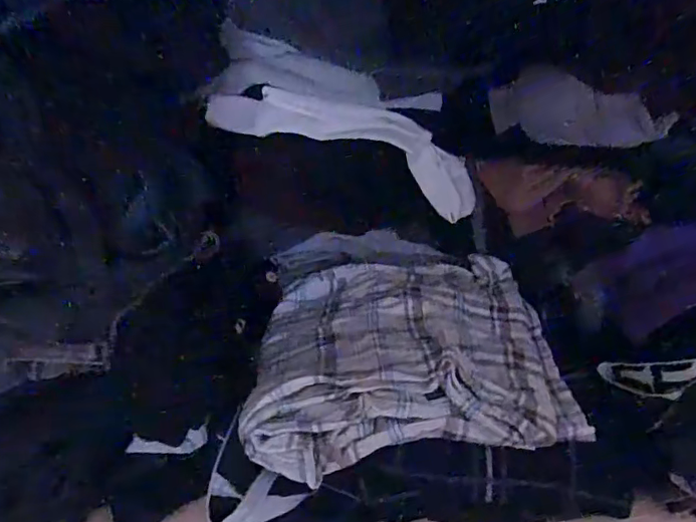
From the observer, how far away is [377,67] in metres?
0.535

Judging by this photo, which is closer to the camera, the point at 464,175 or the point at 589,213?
the point at 589,213

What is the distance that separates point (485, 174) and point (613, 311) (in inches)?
6.66

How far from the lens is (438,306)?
479mm

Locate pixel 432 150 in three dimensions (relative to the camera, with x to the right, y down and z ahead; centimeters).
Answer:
(8.1, -10.7, 53.6)

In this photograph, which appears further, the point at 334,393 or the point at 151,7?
the point at 151,7

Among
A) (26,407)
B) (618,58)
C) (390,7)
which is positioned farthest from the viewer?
(390,7)

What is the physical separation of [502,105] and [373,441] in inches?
12.48

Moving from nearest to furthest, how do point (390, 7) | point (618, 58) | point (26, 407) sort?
point (26, 407), point (618, 58), point (390, 7)

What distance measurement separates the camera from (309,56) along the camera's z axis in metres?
0.532

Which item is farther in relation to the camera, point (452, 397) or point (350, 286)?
point (350, 286)

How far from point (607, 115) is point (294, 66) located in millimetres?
284

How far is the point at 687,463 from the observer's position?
0.366m

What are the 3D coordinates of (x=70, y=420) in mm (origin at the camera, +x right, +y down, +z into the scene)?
(-190, 109, 388)

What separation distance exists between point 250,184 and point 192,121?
0.264 ft

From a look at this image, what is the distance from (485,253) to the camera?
53.9 centimetres

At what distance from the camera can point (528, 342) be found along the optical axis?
1.494ft

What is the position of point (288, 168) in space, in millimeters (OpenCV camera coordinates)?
(-60, -94, 565)

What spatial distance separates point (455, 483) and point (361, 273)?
0.761ft

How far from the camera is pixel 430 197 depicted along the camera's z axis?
53.9 centimetres

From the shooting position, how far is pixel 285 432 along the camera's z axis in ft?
1.228

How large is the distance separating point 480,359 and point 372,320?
9.7 cm

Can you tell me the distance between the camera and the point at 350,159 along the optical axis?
57.2 centimetres
